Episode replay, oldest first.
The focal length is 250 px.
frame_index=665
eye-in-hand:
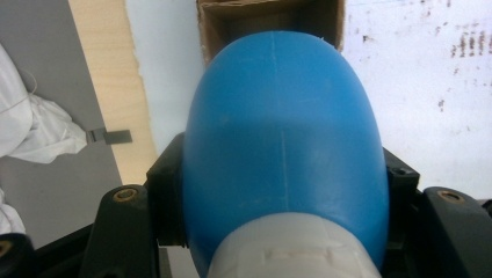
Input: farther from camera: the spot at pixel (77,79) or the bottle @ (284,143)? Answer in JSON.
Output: {"answer": "spot at pixel (77,79)"}
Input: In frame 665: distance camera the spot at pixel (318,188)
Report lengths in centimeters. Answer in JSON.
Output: {"answer_cm": 6.4}
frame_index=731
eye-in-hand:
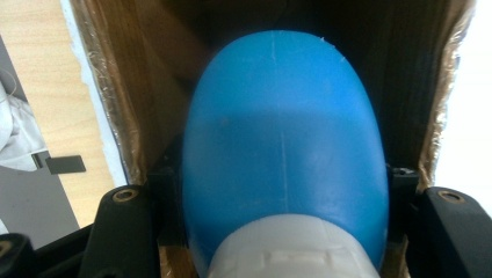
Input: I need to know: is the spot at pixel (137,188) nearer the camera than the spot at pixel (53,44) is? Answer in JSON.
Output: {"answer": true}
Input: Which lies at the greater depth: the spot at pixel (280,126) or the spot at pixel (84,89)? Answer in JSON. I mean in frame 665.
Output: {"answer": "spot at pixel (84,89)"}
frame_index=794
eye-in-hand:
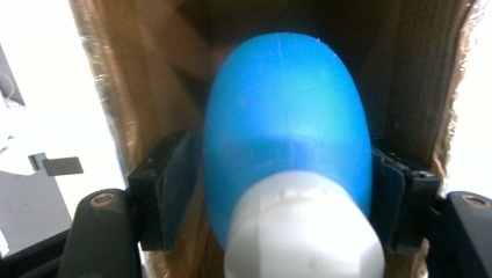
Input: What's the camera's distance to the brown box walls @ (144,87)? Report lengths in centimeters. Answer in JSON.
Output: {"answer_cm": 9.0}
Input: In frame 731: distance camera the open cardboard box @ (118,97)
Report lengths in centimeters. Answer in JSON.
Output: {"answer_cm": 7.7}
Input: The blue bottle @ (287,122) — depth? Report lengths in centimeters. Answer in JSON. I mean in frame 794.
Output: {"answer_cm": 6.8}
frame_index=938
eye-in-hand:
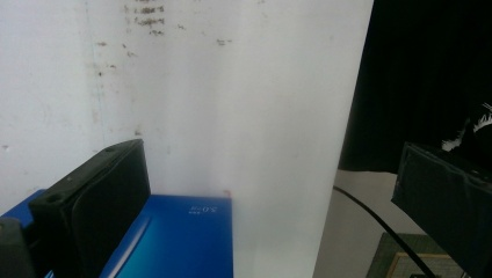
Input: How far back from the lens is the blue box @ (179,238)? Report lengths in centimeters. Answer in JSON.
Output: {"answer_cm": 25.8}
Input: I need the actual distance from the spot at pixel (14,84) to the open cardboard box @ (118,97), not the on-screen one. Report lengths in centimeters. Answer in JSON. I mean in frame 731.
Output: {"answer_cm": 120.5}
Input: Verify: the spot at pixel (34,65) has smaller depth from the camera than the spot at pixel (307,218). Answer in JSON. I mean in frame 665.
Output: {"answer": false}
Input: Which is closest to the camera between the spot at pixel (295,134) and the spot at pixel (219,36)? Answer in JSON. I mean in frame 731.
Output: {"answer": "spot at pixel (295,134)"}
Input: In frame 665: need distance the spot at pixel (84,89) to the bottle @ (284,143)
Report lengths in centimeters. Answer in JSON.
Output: {"answer_cm": 121.0}
